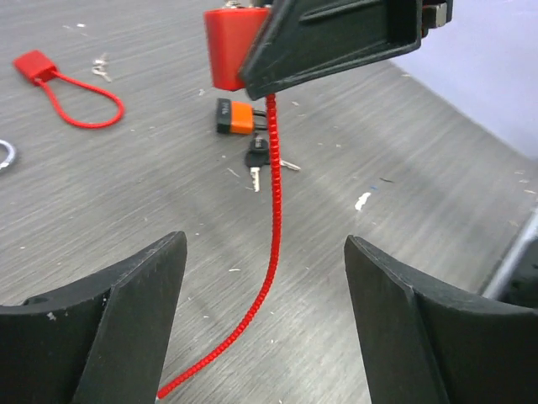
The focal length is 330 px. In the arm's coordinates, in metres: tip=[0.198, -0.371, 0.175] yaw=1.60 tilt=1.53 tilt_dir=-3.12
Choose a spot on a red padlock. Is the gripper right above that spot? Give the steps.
Red padlock: at (232, 27)
Going straight down, the gripper lands at: (232, 333)
Offset right in the picture ≈ -0.025 m
Offset up in the picture ≈ 0.056 m
Picture right, in the arm's axes = (cos(yaw), sin(yaw)) = (cos(1.60), sin(1.60)) = (-0.029, 1.000)
Picture up, in the arm's axes = (-sin(yaw), cos(yaw)) = (-1.000, -0.029)
Move = offset right × picture right + offset up × picture up = -0.025 × (-0.029, 1.000) + 0.056 × (-1.000, -0.029) = (-0.055, -0.027) m
New position = tip + move = (0.198, -0.371) + (-0.055, -0.027) = (0.143, -0.398) m
Distance to move = √((-0.055)² + (-0.027)²) = 0.061 m
Lined up (within 0.02 m)? 0.061 ≥ 0.02, so no
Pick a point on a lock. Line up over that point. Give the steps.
Lock: at (236, 117)
Going straight down, the gripper lands at: (232, 333)
Offset right in the picture ≈ -0.013 m
Offset up in the picture ≈ 0.237 m
Picture right, in the arm's axes = (cos(yaw), sin(yaw)) = (cos(1.60), sin(1.60)) = (-0.029, 1.000)
Picture up, in the arm's axes = (-sin(yaw), cos(yaw)) = (-1.000, -0.029)
Move = offset right × picture right + offset up × picture up = -0.013 × (-0.029, 1.000) + 0.237 × (-1.000, -0.029) = (-0.237, -0.020) m
New position = tip + move = (0.198, -0.371) + (-0.237, -0.020) = (-0.039, -0.391) m
Distance to move = √((-0.237)² + (-0.020)²) = 0.238 m
Lined up before moving (within 0.02 m)? 0.238 ≥ 0.02, so no
